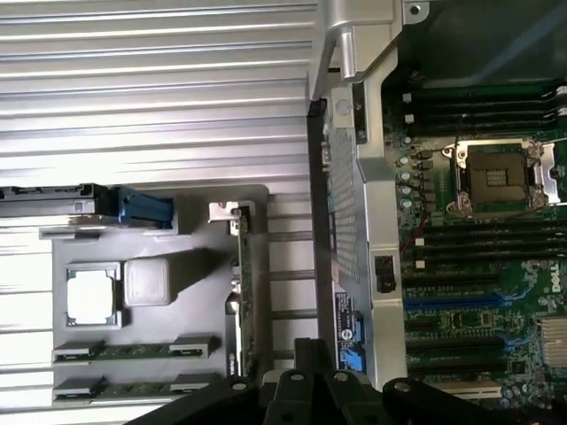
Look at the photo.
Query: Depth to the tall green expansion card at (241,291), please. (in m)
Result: 0.271 m
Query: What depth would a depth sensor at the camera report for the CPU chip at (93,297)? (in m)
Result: 0.334 m
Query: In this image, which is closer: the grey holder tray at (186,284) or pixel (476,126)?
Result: the grey holder tray at (186,284)
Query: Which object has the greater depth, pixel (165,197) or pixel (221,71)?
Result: pixel (221,71)
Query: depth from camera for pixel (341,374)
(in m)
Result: 0.110 m
